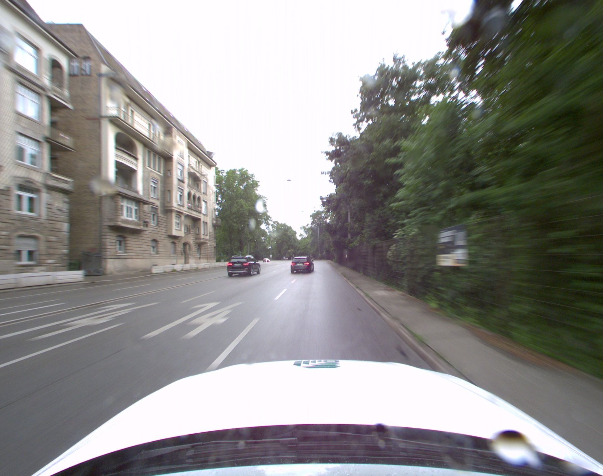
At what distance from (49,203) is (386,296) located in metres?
25.0

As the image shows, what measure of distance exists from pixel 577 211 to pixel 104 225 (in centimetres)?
3180

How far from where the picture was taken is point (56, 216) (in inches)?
861

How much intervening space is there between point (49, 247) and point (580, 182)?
1112 inches

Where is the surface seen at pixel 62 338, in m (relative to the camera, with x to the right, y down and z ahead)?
(-4.58, 1.92, 5.48)

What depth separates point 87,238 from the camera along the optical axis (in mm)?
26772

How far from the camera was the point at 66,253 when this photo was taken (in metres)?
22.5

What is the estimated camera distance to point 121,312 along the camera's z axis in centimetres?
801

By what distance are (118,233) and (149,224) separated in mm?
5476

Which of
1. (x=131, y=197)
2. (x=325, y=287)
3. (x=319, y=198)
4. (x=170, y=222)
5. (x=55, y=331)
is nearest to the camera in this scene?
(x=55, y=331)

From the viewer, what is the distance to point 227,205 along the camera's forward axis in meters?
66.0

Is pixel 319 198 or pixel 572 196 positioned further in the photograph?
pixel 319 198

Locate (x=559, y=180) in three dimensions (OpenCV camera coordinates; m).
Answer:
(3.89, -0.85, 4.11)

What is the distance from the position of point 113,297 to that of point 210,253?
132ft

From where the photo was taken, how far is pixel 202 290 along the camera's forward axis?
12.7 metres

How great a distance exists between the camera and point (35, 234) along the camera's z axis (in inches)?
798

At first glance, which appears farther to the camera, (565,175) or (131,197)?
(131,197)

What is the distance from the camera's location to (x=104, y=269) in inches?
1041

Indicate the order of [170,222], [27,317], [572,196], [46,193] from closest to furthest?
[572,196] < [27,317] < [46,193] < [170,222]

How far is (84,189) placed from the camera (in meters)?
27.2

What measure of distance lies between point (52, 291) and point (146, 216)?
19.2 metres

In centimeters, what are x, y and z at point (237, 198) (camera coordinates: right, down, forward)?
(-1494, -899, 6712)

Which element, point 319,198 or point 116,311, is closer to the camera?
point 116,311
